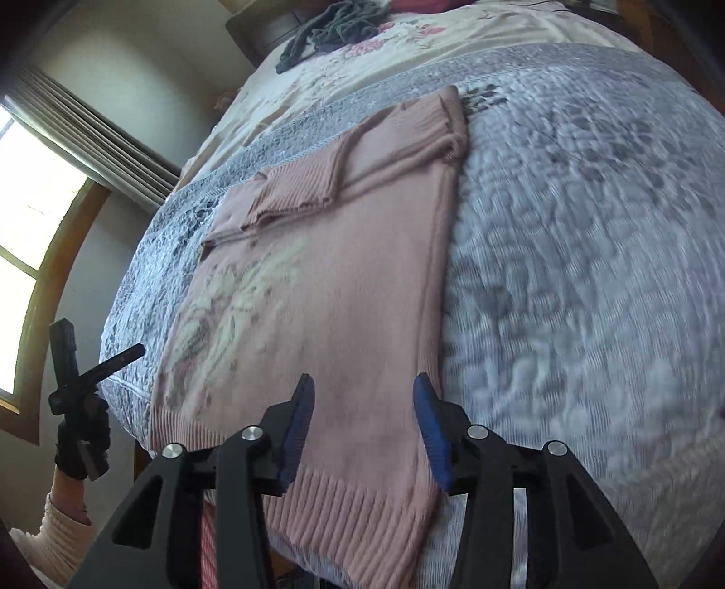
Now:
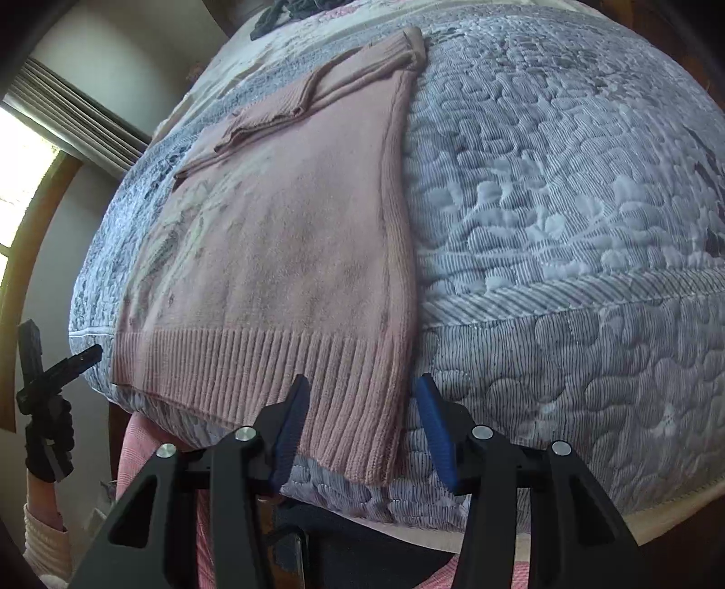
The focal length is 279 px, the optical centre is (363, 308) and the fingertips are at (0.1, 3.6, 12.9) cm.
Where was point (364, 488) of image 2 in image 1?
out of view
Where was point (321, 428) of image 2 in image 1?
[353, 554]
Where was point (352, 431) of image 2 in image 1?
[376, 563]
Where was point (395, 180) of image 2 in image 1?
[433, 352]
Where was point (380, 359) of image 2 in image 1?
[403, 522]
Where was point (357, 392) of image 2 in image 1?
[382, 539]
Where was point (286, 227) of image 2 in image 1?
[320, 369]
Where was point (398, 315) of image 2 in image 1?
[422, 495]
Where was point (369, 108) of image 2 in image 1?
[407, 222]
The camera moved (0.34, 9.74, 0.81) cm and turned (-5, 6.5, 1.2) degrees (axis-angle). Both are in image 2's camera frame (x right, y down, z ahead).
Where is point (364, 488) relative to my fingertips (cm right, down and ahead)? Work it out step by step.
In image 1: out of view, so can't triangulate
Estimated depth ~ 14.0 cm
Right of the camera ~ 0.1 cm
Down from the camera ~ 10.6 cm
Offset = (right, down, depth) - fingertips = (0.1, 10.6, 14.0) - (0.1, 3.6, 12.9) = (0.0, 7.0, 1.1) cm
Between the fingers? no
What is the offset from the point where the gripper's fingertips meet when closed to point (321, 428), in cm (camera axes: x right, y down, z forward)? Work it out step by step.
In image 1: (353, 554)
Lens distortion: too large to triangulate
Estimated depth ~ 15.0 cm
Right of the camera ~ -2.4 cm
Down from the camera ~ 6.9 cm
Offset = (right, down, depth) - fingertips = (-2.4, 6.9, 15.0) - (0.1, 3.6, 12.9) = (-2.5, 3.3, 2.1) cm
Between the fingers? no
